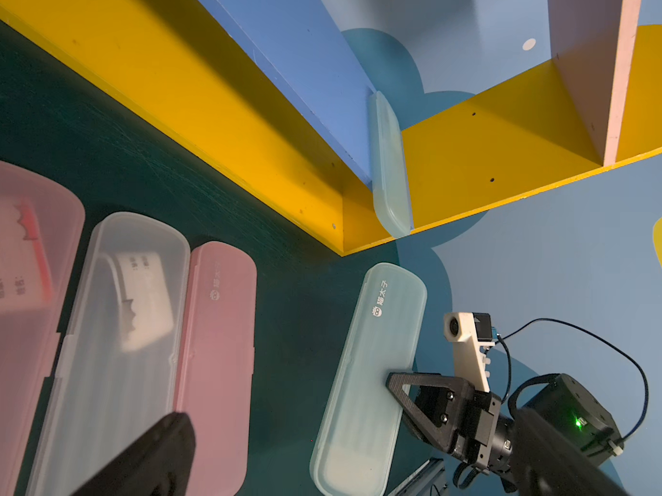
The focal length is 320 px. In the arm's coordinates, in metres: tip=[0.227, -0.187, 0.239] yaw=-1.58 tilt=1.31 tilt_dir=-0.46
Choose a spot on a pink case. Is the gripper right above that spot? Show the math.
Pink case: pixel (216, 345)
Spot straight below the gripper: (36, 442)
Error right in the picture ≈ 0.105 m
Error up in the picture ≈ 0.079 m
Picture right, in the arm's axes = (cos(yaw), sin(yaw)) = (cos(-1.58), sin(-1.58)) = (-0.009, -1.000)
Picture up, in the arm's axes = (-sin(yaw), cos(yaw)) = (1.000, -0.009)
Move = error right · picture right + error up · picture up = 0.105 · (-0.009, -1.000) + 0.079 · (1.000, -0.009) = (0.078, -0.106) m
Goal = tip + move = (0.227, -0.187) + (0.078, -0.106) = (0.305, -0.293) m
Distance to move = √(0.078² + (-0.106)²) = 0.132 m
Lined up (within 0.02 m)? 0.132 ≥ 0.02, so no
